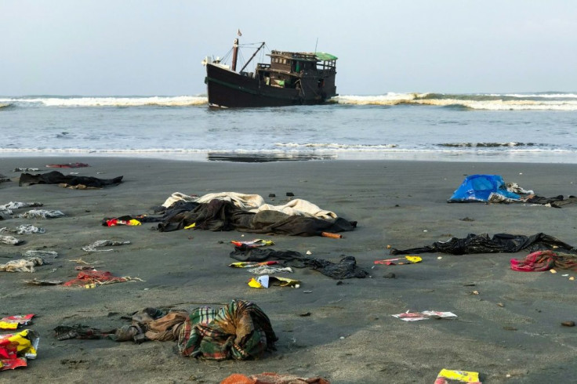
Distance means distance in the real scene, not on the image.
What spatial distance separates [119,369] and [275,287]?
202 cm

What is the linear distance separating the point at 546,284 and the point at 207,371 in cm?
334

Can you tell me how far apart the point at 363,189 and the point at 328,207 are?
192 cm

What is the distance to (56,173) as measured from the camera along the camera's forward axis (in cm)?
1220

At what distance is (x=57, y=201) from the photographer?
415 inches

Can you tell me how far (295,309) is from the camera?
16.5 feet

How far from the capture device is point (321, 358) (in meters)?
3.99

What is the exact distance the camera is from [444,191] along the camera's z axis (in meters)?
11.4

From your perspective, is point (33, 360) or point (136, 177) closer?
point (33, 360)

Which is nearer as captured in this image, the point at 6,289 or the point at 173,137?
the point at 6,289

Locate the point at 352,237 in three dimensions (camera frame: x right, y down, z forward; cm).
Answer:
(75, 54, 785)

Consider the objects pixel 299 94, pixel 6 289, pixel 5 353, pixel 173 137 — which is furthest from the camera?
pixel 299 94

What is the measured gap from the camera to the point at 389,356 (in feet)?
13.1

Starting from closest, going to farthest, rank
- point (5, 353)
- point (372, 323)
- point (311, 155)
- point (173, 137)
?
point (5, 353), point (372, 323), point (311, 155), point (173, 137)

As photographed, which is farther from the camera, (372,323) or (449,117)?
(449,117)

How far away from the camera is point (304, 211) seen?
334 inches

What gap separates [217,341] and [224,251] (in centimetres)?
314

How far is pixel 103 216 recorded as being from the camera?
9.26 metres

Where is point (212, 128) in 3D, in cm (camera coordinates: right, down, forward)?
(-339, -283, 2992)

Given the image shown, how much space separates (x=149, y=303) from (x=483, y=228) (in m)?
4.77

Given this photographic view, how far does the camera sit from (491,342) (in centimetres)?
426

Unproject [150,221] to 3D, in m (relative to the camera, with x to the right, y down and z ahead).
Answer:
(-1.83, 0.39, 8.84)

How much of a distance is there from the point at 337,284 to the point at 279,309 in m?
0.84
